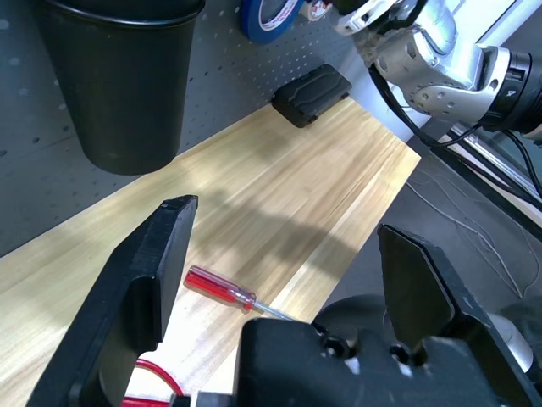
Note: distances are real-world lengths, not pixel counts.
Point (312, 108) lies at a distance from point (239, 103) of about 0.166m.
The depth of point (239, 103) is 0.500m.
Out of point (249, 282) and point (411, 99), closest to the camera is point (411, 99).
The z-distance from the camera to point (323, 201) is 0.541m.
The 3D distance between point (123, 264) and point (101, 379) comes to 0.025m.
